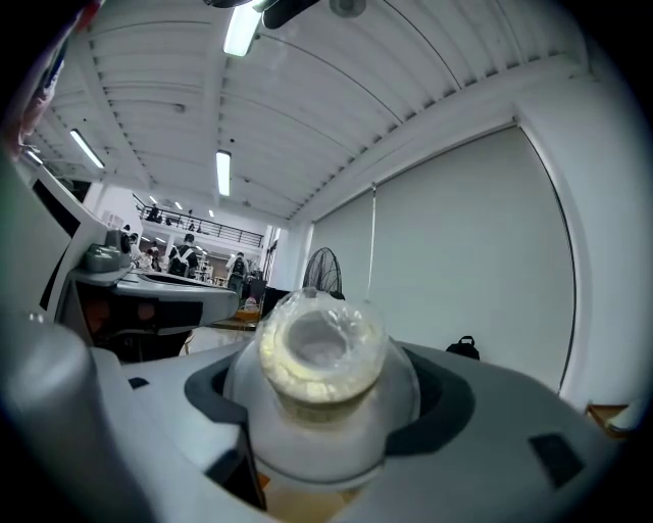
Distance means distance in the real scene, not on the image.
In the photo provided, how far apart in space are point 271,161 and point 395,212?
183.3 centimetres

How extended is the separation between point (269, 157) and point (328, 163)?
32.63 inches

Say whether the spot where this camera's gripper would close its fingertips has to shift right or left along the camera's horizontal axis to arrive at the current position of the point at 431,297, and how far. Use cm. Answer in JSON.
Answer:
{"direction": "right", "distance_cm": 79.5}

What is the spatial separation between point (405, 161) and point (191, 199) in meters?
4.11

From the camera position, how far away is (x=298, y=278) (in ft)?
9.37

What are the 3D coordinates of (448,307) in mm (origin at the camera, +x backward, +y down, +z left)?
(-887, 308, -852)

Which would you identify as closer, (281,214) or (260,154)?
(260,154)

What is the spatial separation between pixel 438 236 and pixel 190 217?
7182 millimetres

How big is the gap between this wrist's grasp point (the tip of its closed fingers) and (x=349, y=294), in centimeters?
174.0

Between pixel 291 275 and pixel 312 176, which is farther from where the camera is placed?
pixel 291 275

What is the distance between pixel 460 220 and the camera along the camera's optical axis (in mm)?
910

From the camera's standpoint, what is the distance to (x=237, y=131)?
4.508 ft

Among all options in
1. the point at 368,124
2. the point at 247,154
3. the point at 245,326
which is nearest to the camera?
the point at 368,124

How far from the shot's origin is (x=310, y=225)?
3.11 m

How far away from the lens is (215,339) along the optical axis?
6.428 ft

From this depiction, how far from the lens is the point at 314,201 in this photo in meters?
2.69

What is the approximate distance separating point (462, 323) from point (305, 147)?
2356 millimetres

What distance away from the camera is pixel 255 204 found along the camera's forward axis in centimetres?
320.7

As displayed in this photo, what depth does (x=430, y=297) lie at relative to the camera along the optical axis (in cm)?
102.0

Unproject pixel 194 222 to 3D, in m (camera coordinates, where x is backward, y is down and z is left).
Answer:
(-4.694, -1.572, 4.978)

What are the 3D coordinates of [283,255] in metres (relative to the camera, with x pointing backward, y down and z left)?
(-3.726, -0.192, 1.058)

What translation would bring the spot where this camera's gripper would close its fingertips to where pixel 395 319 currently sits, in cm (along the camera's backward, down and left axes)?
(-112.2, 42.8, -60.8)

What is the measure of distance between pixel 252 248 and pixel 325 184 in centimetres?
381.8

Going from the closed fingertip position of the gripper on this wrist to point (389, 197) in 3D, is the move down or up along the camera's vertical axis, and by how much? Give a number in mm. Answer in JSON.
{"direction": "up", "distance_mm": 788}

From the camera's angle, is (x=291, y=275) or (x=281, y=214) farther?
(x=281, y=214)

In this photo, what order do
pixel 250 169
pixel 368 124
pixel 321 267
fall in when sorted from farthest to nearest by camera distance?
pixel 250 169 > pixel 368 124 > pixel 321 267

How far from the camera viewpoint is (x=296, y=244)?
124.00 inches
